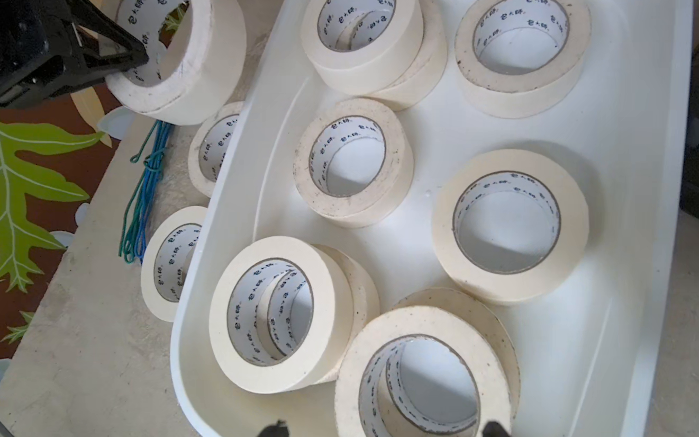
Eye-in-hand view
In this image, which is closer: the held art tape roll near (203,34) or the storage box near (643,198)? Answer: Looks like the storage box.
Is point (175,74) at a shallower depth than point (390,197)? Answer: Yep.
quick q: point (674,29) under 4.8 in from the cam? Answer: Nope.
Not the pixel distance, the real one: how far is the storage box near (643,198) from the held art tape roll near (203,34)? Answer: ~12.4 in
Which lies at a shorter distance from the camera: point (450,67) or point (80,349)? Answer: That would be point (450,67).
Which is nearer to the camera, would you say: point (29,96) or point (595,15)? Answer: Point (29,96) is nearer the lens.
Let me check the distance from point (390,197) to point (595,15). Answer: approx 9.6 in
